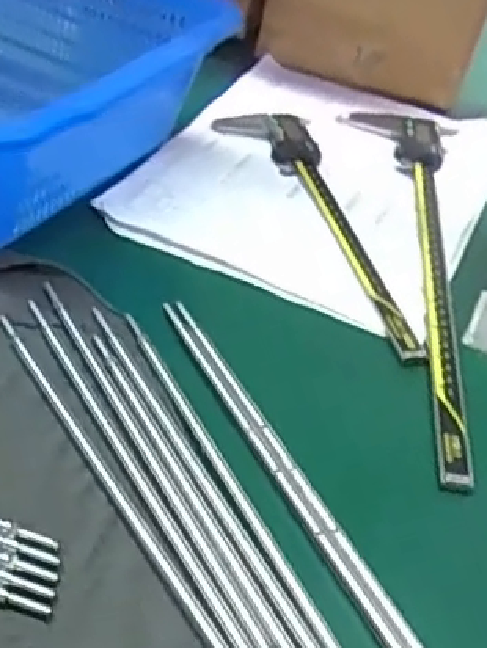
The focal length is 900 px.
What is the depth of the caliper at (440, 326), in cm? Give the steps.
Endpoints: (368, 112), (470, 492)
True size ~ 25.9 cm
Size in pixels = sqrt((470 - 368)**2 + (492 - 112)**2) = 393 px
Depth = focal length * true size / size in pixels = 900 * 25.9 / 393 = 59.3 cm
